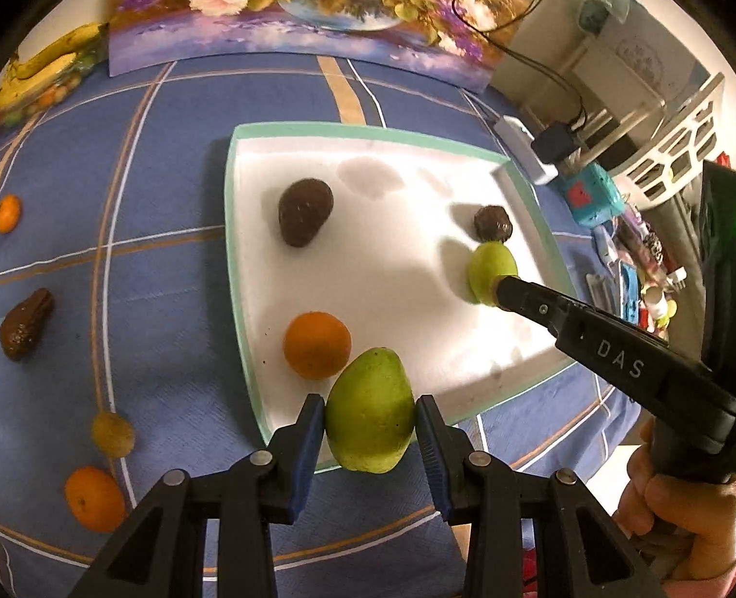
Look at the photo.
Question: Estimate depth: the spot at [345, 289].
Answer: About 19 cm

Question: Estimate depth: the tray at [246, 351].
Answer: About 14 cm

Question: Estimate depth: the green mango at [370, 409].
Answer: About 11 cm

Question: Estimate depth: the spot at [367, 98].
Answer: About 28 cm

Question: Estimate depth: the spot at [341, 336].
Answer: About 15 cm

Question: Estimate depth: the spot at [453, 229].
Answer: About 25 cm

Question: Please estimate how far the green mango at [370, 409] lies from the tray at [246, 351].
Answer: About 7 cm

